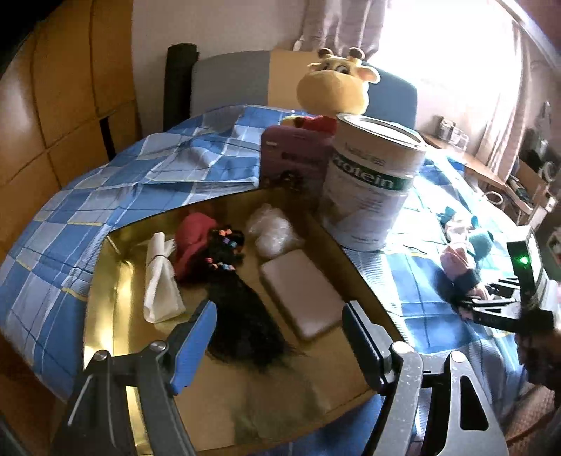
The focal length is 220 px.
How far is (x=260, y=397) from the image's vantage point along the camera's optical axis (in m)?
0.157

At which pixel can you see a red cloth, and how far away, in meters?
[193, 241], 0.242 meters

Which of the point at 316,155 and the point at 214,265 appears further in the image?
the point at 316,155

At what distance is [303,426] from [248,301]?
0.427ft

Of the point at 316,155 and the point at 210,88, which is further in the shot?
the point at 210,88

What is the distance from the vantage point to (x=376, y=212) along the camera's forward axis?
0.245 metres

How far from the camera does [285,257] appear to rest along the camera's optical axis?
0.239m

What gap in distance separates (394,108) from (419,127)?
0.480 m

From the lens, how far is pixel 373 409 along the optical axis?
0.143 metres

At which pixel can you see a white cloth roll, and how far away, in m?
[161, 280], 0.203 m

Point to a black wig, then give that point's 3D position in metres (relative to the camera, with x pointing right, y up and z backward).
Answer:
(242,315), at (-0.032, -0.064, -0.185)

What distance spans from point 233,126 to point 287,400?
67.4 cm

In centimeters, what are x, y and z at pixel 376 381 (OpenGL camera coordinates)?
(3.7, -5.1, -6.2)

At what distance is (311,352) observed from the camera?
0.622 ft

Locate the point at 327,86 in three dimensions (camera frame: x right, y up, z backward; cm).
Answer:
(6.7, 21.4, -22.8)

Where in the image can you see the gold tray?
(105, 266)

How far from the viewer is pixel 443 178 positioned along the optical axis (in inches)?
19.21

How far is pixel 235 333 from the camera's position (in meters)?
0.178

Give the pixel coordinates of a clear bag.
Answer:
[274, 231]

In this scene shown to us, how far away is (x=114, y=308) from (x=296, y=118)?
415 millimetres

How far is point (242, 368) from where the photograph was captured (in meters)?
0.177

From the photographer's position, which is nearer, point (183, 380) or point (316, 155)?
point (183, 380)
